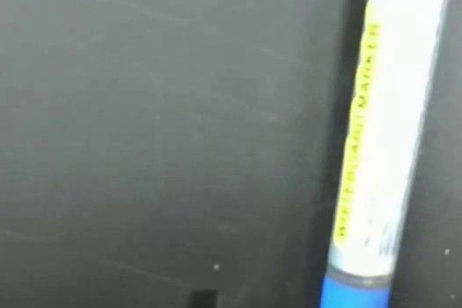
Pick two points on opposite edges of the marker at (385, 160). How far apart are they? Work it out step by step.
Physical size ≈ 1.8 cm
Edge pixels: (343, 153), (415, 166)
Apparent size = sqrt((415 - 343)^2 + (166 - 153)^2) = 73 px
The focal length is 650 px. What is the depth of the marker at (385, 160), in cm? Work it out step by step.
Distance from the camera = focal length * physical size / apparent size = 650 * 1.8 / 73 = 16.0 cm
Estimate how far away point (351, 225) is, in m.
0.160
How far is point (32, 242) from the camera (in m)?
0.174
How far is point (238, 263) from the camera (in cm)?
18.0
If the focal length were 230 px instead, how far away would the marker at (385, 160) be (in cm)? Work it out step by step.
Distance from the camera = focal length * physical size / apparent size = 230 * 1.8 / 73 = 5.7 cm
